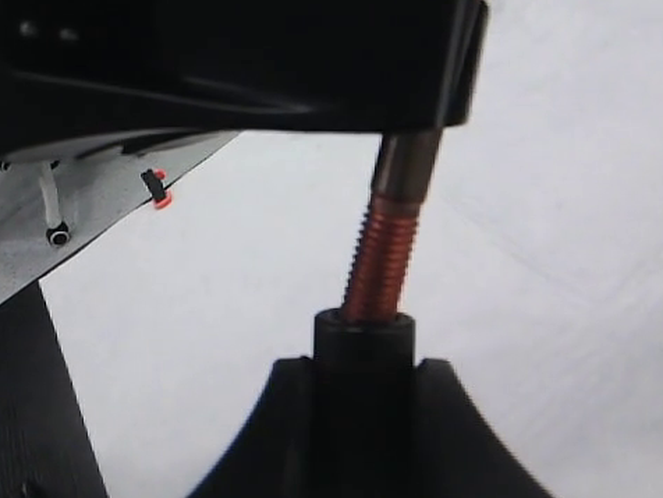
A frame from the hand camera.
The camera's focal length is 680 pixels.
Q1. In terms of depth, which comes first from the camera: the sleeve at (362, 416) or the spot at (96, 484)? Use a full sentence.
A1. Of the sleeve at (362, 416) and the spot at (96, 484), the camera is closer to the sleeve at (362, 416).

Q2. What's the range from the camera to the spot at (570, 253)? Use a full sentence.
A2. Along the camera's viewing axis, the spot at (570, 253) is 43.4 cm out.

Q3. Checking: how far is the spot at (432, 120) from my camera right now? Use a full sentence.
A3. The z-distance from the camera to the spot at (432, 120) is 8.6 cm.

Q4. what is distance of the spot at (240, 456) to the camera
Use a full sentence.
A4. The estimated depth of the spot at (240, 456) from the camera is 8.8 cm.

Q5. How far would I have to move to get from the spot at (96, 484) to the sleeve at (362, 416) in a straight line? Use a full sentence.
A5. The vector from the spot at (96, 484) to the sleeve at (362, 416) has a length of 42.8 cm.

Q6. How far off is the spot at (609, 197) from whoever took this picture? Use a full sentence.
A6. The spot at (609, 197) appears at a camera distance of 44.6 cm.

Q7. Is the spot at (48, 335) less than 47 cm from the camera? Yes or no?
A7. No.

